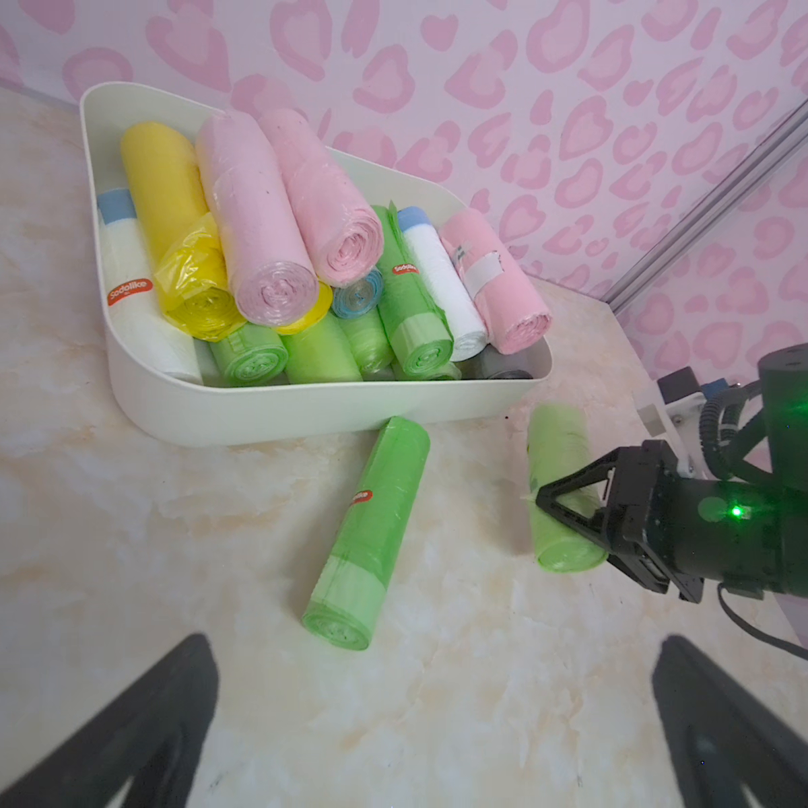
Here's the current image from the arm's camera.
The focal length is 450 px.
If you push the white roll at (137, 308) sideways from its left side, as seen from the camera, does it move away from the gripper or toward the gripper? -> toward the gripper
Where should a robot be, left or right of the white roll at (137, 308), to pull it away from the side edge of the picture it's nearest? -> right
